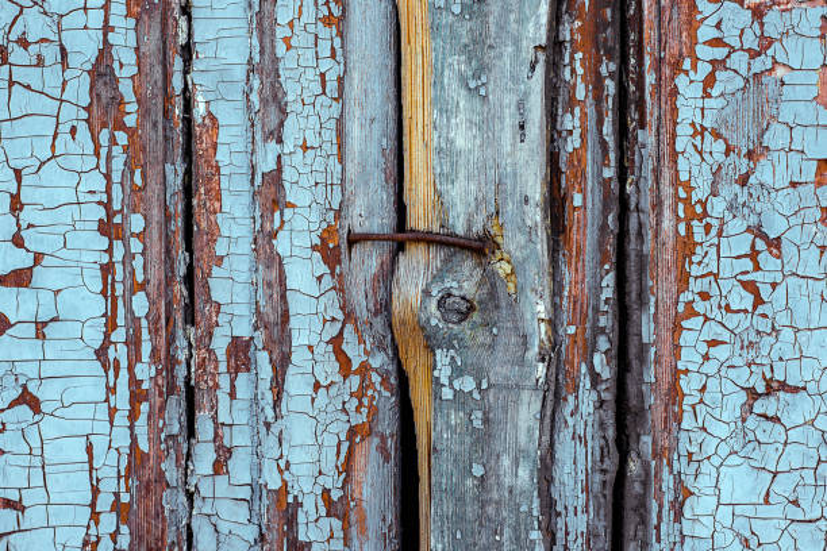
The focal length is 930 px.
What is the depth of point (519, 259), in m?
0.433
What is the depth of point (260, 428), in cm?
44.1
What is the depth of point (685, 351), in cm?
42.2
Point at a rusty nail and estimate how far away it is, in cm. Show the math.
Position in the image: (423, 239)
Edge pixels: (347, 234), (488, 245)
Span in the image = √((488 − 347)² + (245 − 234)²) = 141 px
Real span ≈ 6.5 cm
Depth = focal length × real span ÷ span in the image = 930 × 6.5 ÷ 141 = 42.9 cm
